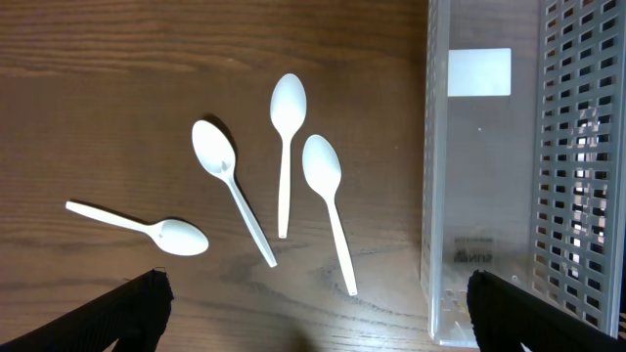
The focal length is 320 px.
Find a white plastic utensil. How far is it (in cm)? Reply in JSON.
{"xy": [213, 150], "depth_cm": 32.5}
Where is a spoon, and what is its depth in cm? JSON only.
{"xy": [320, 160], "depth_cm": 32.3}
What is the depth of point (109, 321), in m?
0.072
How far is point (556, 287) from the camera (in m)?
0.270
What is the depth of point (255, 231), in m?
0.333
